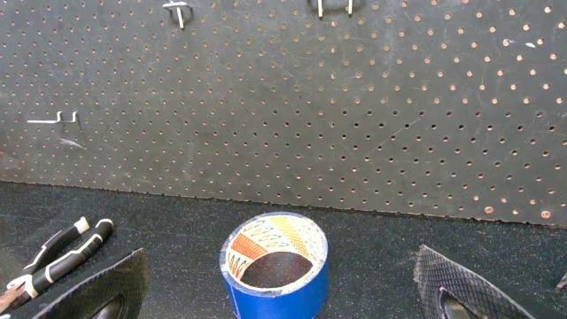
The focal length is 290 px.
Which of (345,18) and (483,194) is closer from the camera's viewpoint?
(345,18)

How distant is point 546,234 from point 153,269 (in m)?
0.397

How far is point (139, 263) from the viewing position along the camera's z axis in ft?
0.300

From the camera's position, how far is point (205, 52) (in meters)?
0.320

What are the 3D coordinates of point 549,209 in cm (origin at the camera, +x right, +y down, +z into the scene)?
(26.8, 4.7, 28.9)

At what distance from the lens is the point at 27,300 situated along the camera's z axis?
27.7 centimetres

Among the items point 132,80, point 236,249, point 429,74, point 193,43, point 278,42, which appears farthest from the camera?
point 132,80

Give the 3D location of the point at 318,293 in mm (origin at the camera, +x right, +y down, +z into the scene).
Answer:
(29, 104, 229)

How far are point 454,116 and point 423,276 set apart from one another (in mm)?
238

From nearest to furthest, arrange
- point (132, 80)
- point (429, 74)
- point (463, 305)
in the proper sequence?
point (463, 305) → point (429, 74) → point (132, 80)

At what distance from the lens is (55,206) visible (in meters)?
0.404

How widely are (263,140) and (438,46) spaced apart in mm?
200

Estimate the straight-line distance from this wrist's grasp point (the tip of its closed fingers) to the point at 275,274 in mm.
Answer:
193

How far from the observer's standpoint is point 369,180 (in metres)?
0.326

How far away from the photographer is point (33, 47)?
375 millimetres

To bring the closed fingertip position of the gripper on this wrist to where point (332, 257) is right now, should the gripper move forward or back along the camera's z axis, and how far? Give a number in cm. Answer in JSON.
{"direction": "forward", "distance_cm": 18.8}

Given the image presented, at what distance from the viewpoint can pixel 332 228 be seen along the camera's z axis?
12.72 inches

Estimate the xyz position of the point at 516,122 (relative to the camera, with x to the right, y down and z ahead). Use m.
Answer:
(0.220, -0.037, 0.270)

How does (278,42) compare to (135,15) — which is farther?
(135,15)

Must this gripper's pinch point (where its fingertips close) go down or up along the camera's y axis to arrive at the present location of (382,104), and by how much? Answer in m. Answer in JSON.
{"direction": "up", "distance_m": 0.090}

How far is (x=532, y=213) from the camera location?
294 mm

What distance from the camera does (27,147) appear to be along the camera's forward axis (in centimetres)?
43.9

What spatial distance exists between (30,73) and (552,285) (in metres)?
0.627

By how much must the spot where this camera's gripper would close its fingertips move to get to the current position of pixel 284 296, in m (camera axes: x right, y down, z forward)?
(0.002, 0.063, 0.101)

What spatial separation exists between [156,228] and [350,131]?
253 mm

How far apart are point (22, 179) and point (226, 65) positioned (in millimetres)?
410

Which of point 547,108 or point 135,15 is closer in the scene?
point 547,108
